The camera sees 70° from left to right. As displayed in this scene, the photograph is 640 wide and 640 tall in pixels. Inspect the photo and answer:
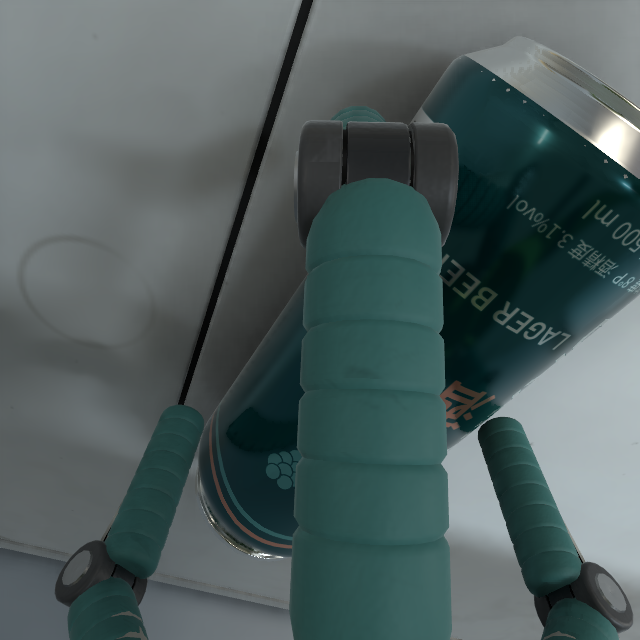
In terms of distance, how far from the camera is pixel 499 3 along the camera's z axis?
11.5 centimetres

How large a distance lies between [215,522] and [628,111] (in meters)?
0.163

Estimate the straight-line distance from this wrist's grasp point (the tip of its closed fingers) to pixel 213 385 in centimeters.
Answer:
8.7

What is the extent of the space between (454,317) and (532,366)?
0.024 metres

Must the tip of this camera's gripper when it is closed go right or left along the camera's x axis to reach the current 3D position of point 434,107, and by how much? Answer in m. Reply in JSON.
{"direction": "right", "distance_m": 0.017}

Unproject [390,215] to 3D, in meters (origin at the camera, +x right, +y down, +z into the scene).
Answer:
(0.006, -0.009, 0.042)

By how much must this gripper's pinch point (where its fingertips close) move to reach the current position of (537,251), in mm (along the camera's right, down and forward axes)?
(33, -21, -46)

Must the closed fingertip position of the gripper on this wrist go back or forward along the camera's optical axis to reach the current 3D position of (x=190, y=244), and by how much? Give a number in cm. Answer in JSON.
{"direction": "forward", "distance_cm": 2.7}

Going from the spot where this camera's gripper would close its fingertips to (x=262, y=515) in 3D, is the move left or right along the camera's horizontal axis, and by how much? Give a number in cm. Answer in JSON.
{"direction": "left", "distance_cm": 2.4}

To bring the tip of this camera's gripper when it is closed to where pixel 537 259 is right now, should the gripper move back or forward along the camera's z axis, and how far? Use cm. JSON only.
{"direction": "back", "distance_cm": 4.6}

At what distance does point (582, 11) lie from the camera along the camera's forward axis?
4.56 inches

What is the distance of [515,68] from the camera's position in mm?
84

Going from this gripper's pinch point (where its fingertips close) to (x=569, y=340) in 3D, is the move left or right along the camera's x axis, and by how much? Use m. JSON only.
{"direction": "right", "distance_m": 0.047}

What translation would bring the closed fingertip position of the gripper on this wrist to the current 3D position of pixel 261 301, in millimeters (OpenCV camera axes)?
(-29, -16, 40)

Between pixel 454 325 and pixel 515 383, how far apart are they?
2.5 centimetres

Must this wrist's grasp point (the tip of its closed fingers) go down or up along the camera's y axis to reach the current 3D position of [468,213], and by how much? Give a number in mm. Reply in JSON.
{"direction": "up", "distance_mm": 29}

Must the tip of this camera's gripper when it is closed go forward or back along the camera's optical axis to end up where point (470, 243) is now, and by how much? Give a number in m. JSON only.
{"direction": "back", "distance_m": 0.042}

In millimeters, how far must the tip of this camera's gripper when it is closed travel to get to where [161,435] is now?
58

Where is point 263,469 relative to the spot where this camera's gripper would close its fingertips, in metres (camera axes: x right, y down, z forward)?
(-0.023, 0.034, 0.002)

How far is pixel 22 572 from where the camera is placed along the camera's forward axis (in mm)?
305
